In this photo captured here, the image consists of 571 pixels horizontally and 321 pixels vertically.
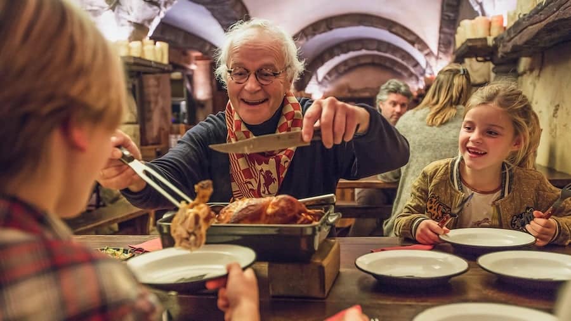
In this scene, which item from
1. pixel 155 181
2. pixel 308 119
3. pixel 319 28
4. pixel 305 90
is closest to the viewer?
pixel 308 119

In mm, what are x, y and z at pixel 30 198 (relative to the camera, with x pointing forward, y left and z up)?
(596, 323, -48)

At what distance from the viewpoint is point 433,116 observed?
330 centimetres

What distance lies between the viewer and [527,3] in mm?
3602

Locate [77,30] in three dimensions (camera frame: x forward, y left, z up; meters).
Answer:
(0.59, 0.26, 0.16)

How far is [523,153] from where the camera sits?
2145 millimetres

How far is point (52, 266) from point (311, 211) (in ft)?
2.66

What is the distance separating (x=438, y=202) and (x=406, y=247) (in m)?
0.67

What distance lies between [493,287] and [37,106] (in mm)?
1133

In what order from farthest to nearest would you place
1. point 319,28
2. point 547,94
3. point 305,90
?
point 305,90 → point 319,28 → point 547,94

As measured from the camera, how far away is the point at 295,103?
2189 millimetres

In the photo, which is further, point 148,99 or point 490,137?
point 148,99

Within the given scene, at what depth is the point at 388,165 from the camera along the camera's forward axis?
1882 millimetres

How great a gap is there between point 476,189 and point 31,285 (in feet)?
6.59

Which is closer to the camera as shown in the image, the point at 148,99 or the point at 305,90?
the point at 148,99

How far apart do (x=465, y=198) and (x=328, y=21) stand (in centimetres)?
886

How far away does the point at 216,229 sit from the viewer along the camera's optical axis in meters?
1.12

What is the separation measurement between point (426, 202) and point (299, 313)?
122cm

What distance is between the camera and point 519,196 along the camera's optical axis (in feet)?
6.76

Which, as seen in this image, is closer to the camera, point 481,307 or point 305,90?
point 481,307

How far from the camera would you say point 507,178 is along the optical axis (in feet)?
6.93

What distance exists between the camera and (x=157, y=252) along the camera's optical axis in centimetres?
118

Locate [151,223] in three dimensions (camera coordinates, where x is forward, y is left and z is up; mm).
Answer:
(6246, 1780, -838)
